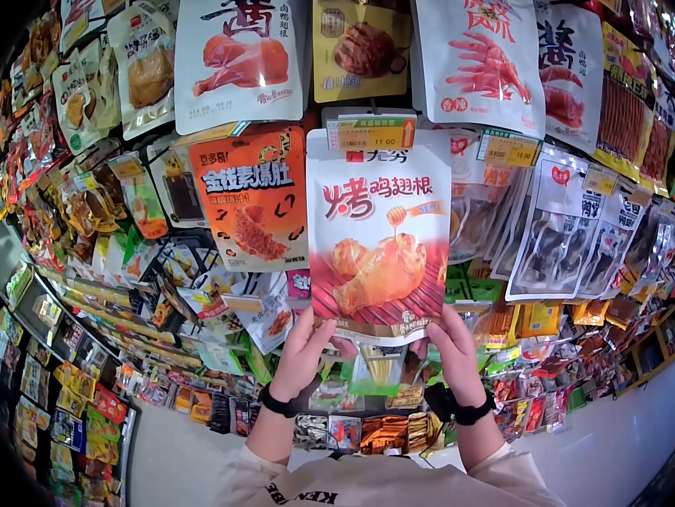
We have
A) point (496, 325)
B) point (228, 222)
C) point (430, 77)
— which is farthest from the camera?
point (496, 325)

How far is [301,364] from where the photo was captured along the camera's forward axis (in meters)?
0.279

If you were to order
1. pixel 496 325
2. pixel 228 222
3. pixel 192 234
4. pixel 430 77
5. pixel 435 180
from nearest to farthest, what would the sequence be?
pixel 430 77, pixel 435 180, pixel 228 222, pixel 496 325, pixel 192 234

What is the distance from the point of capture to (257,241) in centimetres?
41.4

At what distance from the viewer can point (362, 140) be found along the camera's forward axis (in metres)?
0.250

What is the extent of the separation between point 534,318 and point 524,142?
592mm

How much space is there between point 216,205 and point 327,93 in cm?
23.3

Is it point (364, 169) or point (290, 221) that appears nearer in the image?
point (364, 169)

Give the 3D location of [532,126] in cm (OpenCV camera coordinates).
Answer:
(23.4, -15.4, 21.9)

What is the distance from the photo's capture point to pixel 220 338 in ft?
2.464

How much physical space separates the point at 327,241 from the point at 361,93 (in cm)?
21.8

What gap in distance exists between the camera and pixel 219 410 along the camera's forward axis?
1074 mm

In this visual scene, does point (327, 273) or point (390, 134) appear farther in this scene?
point (327, 273)

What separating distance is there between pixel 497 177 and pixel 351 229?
0.897ft

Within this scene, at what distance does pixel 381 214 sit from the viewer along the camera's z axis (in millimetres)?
273

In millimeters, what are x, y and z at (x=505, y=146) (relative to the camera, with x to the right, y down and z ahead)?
(183, -118, 223)

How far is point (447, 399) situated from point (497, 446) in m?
0.129

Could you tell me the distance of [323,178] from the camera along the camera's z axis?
28.7 cm

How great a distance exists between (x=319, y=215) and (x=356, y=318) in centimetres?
12.3

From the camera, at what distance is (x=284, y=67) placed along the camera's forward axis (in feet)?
0.802

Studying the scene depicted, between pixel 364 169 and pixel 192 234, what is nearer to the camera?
pixel 364 169

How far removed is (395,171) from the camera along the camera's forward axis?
0.911 ft

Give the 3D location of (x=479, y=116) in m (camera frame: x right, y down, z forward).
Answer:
(0.143, -0.140, 0.208)
